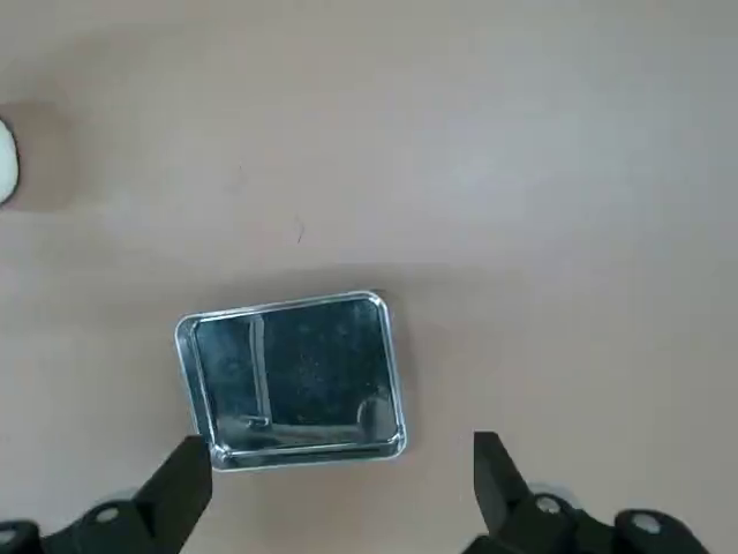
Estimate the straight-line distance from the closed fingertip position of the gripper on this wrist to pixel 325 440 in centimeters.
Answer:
42.7

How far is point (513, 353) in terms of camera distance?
51.0 cm

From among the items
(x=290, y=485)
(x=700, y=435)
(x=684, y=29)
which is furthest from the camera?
(x=290, y=485)

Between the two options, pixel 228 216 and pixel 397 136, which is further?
pixel 228 216

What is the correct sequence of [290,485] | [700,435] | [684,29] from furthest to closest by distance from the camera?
[290,485], [700,435], [684,29]

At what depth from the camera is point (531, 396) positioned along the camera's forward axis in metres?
0.514

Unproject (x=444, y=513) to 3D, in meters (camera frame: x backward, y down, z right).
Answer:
(-0.548, 0.289, 0.091)

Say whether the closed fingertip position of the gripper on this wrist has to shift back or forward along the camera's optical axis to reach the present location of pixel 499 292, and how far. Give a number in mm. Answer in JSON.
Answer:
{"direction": "forward", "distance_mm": 348}

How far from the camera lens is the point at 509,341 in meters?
0.509

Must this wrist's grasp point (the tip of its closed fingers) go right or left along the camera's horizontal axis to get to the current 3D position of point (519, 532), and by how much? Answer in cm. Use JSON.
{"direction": "right", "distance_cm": 3.8}

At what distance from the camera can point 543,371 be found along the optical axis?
1.666ft

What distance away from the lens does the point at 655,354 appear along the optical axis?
488 mm

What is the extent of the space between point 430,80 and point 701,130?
0.283 m

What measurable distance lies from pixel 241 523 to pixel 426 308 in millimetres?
382

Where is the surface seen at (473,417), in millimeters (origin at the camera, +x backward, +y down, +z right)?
(-527, 163, 122)

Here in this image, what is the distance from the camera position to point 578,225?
1.582 ft

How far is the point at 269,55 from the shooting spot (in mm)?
507

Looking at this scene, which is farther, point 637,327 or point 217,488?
point 217,488

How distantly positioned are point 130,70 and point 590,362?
2.095ft

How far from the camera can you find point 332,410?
54.8 centimetres

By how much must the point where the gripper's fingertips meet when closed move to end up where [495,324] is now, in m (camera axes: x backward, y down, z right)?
(-0.354, -0.002, 0.151)

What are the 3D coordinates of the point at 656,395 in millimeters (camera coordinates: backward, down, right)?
(-493, 129, 319)

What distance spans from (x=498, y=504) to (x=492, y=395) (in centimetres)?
43.2

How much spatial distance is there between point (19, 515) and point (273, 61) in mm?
723

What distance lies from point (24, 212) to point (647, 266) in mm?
761

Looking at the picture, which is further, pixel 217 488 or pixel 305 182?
pixel 217 488

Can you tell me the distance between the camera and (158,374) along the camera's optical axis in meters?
0.581
